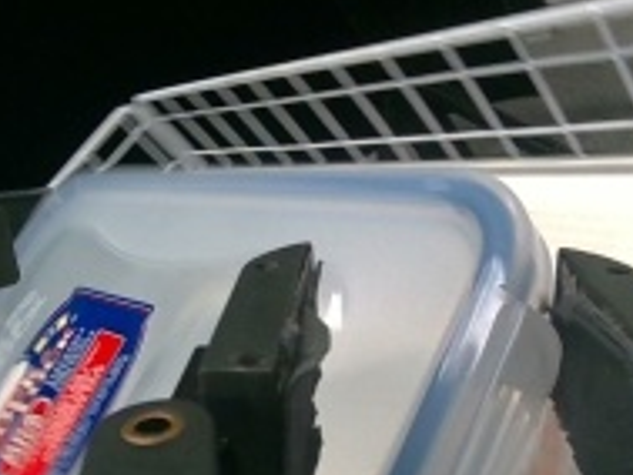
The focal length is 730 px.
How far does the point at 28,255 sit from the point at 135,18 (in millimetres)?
993

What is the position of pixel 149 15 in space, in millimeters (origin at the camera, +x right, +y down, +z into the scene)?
(-274, -368, 1245)

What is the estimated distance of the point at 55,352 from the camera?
1.010ft

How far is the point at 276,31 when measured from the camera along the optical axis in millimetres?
1394

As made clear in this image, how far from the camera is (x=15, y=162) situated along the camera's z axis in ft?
3.735

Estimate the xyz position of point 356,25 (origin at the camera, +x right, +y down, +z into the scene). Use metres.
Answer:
(0.085, -0.433, 1.504)

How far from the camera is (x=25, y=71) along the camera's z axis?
3.730ft

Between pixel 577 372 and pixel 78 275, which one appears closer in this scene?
pixel 577 372

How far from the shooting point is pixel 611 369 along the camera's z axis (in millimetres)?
84

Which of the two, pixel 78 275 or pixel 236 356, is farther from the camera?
pixel 78 275

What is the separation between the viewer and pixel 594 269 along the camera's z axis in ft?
0.335

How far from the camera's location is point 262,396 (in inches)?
3.07

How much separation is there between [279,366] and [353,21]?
148.6 centimetres

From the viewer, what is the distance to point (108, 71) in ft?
3.978

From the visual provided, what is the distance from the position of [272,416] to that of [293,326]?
1.6cm

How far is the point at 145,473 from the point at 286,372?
0.021 meters

